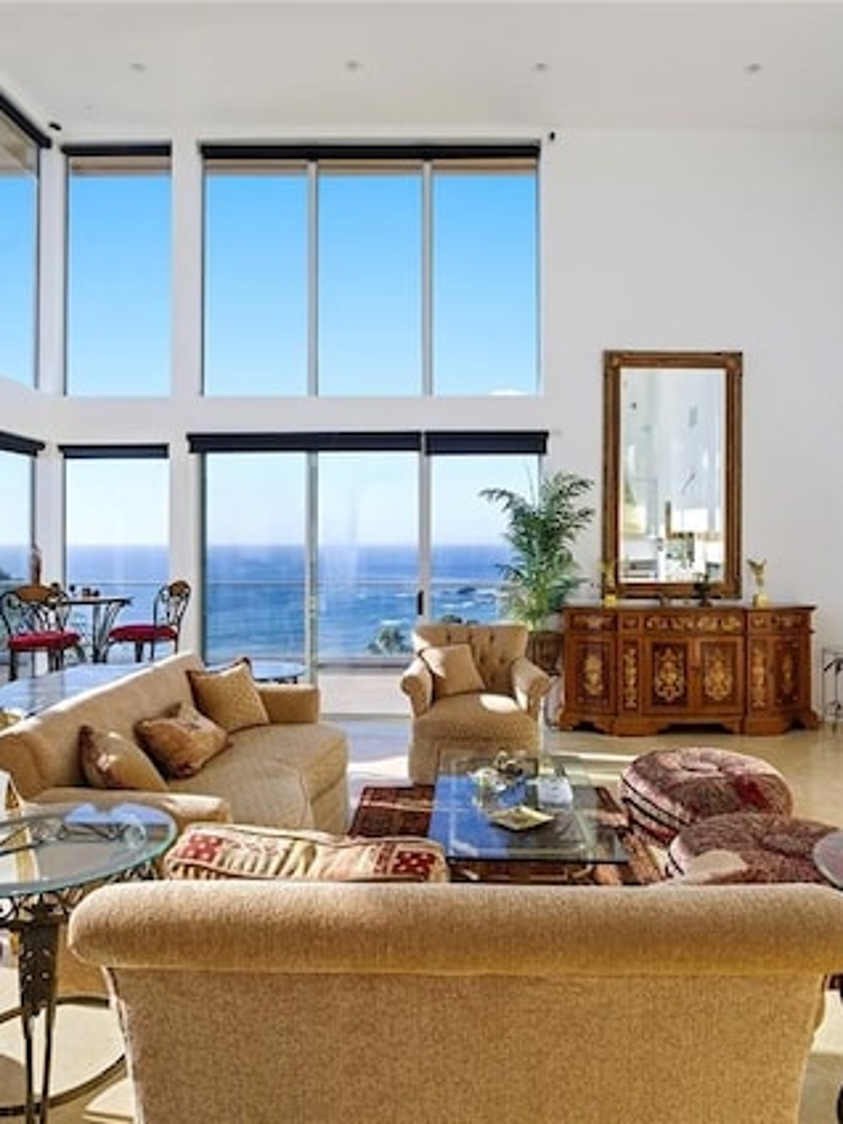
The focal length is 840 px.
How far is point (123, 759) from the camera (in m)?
3.15
